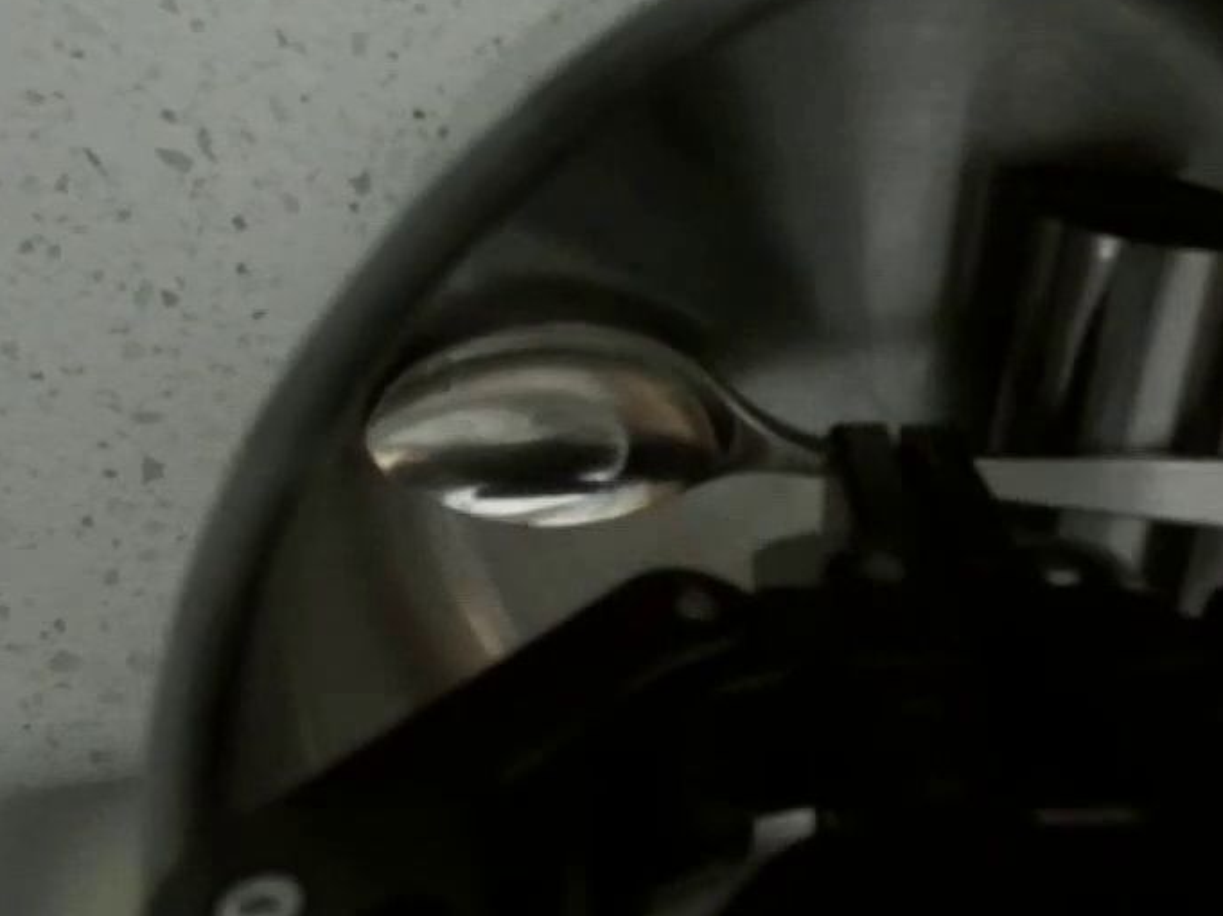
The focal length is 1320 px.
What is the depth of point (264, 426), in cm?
19.4
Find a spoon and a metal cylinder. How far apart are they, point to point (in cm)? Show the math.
Spoon: pixel (559, 422), depth: about 18.7 cm
Metal cylinder: pixel (1134, 248), depth: about 17.4 cm
Difference across the image: about 8.0 cm
Depth difference = 18.7 - 17.4 = 1.3 cm
Straight-line distance = sqrt(difference across the image^2 + depth difference^2) = sqrt(8.0^2 + 1.3^2) = 8.1 cm
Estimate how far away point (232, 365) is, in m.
0.197
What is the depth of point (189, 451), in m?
0.201
